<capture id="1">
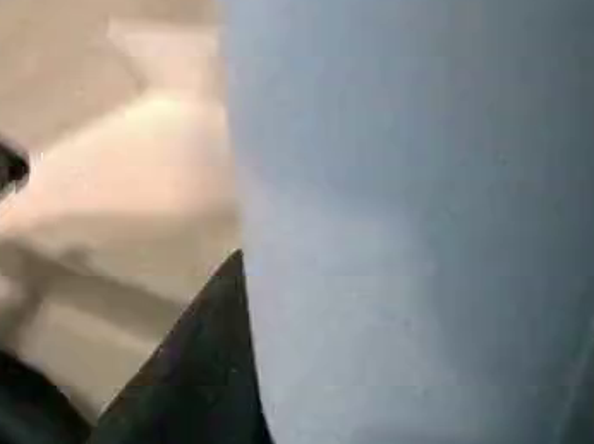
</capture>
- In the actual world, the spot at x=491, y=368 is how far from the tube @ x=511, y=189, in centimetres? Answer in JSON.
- {"answer_cm": 1.6}
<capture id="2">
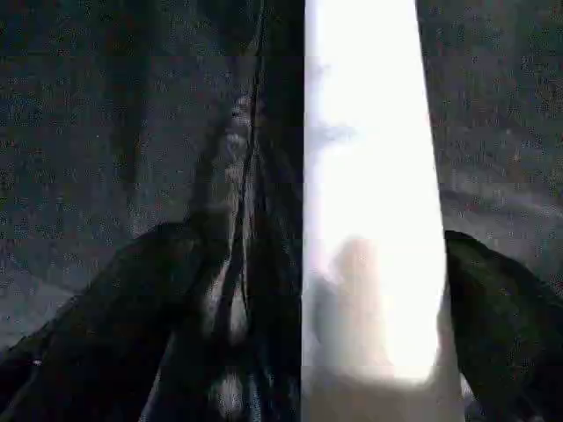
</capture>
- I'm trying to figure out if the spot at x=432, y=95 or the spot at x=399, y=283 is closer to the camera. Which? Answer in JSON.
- {"answer": "spot at x=399, y=283"}
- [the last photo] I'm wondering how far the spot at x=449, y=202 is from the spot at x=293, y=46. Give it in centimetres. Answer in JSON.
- {"answer_cm": 8.8}
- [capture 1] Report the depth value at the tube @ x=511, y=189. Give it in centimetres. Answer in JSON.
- {"answer_cm": 4.4}
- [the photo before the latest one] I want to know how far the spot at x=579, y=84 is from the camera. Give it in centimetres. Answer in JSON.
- {"answer_cm": 4.0}
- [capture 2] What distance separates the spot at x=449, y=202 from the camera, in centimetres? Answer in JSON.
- {"answer_cm": 13.4}
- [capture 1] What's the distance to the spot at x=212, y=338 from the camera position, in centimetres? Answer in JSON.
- {"answer_cm": 7.9}
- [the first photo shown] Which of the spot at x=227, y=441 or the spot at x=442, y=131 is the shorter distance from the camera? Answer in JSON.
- {"answer": "spot at x=442, y=131"}
